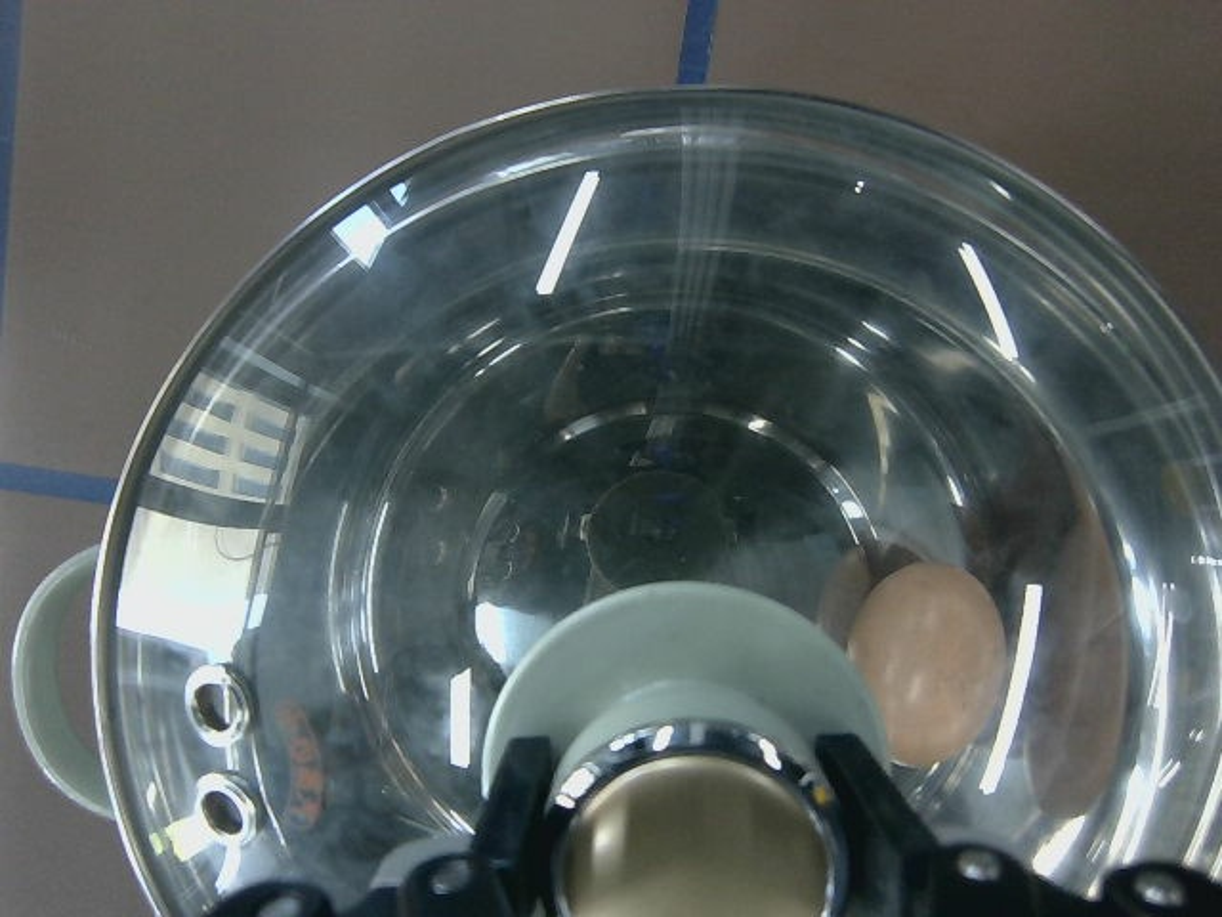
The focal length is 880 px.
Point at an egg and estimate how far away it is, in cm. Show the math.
Location: (927, 639)
Endpoints: (897, 572), (970, 740)
Size in the image = √((970 - 897)² + (740 - 572)²) = 183 px
Real size ≈ 4.7 cm
Depth = focal length · real size / size in the image = 880 · 4.7 / 183 = 22.6 cm
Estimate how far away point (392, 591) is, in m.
0.23
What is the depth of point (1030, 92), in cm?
29.9
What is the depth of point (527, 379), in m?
0.23
